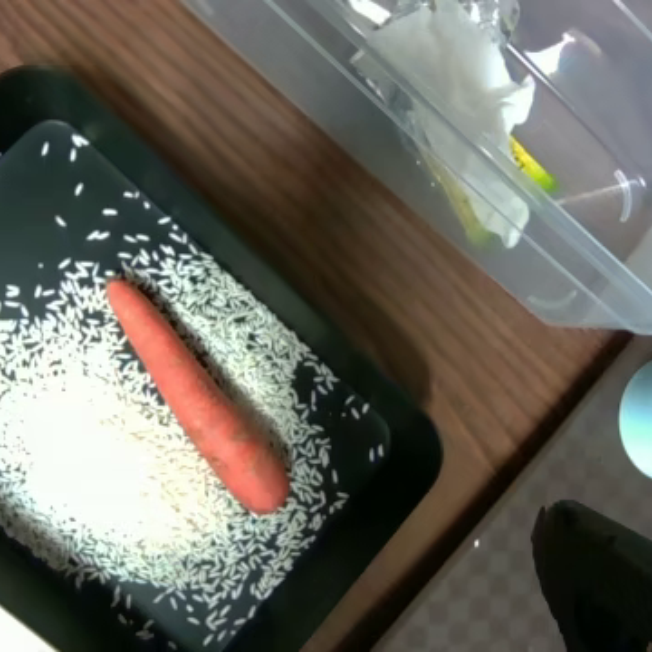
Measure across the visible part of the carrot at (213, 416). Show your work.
Physical span ≈ 13.5 cm
Endpoints: (111, 281), (280, 505)
Span in the image = √((280 - 111)² + (505 - 281)²) = 281 px
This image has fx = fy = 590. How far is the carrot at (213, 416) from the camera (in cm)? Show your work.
Distance from the camera = focal length · physical span / span in the image = 590 · 13.5 / 281 = 28.3 cm
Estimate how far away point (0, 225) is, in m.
0.285
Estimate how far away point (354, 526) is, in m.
0.308
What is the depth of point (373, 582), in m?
0.323
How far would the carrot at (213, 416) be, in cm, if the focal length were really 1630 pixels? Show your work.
Distance from the camera = focal length · physical span / span in the image = 1630 · 13.5 / 281 = 78.3 cm
